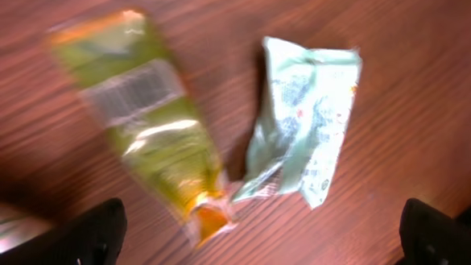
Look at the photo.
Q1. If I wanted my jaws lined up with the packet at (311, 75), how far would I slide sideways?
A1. Right 3.5 cm

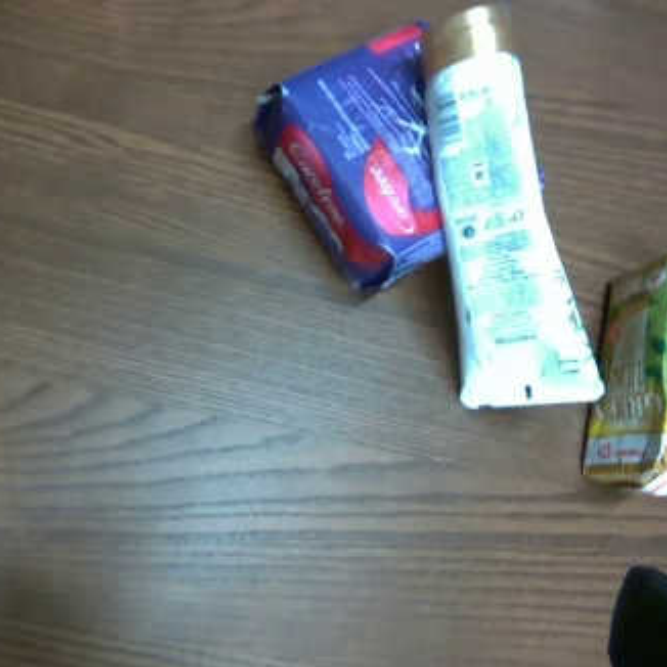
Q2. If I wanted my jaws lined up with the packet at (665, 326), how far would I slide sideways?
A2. Right 23.1 cm

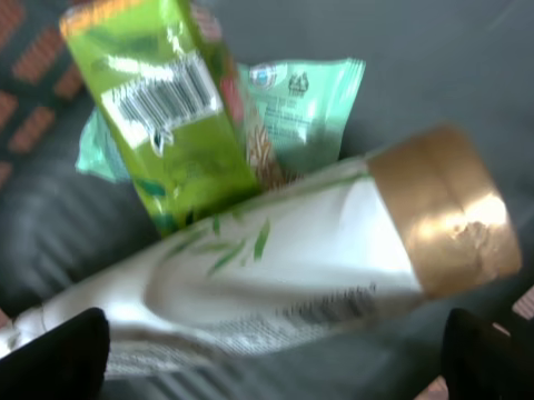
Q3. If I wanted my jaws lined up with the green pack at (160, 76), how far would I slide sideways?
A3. Left 3.4 cm

